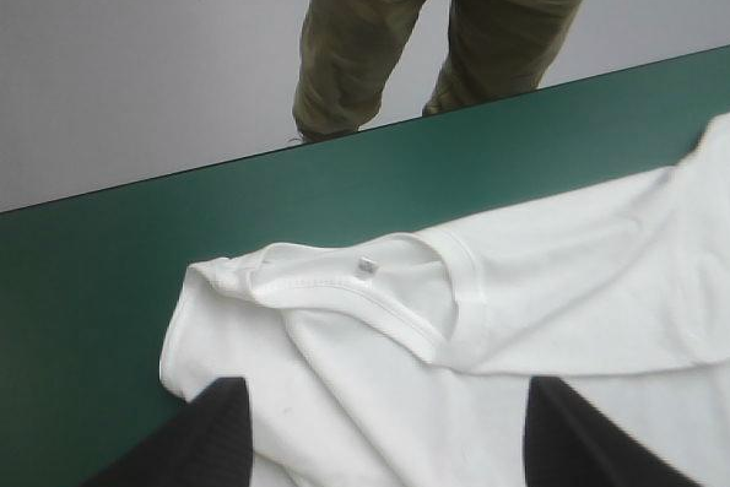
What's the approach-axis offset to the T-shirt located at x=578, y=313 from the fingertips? 30 cm
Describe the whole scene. A rumpled white garment with its neckline showing is spread over a dark green tabletop. Two dark gripper fingers reach in from the bottom edge. Beyond the table, a person in olive-brown trousers stands on a pale grey floor.
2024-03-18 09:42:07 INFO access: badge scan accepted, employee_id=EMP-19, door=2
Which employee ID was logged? The logged employee ID was EMP-19.
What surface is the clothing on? A dark green tabletop
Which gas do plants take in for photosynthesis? Carbon dioxide
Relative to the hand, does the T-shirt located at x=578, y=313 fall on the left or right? right
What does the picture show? A white garment, apparently a T-shirt, lies on a dark green table in front of a gripper, with someone's legs visible behind the table.
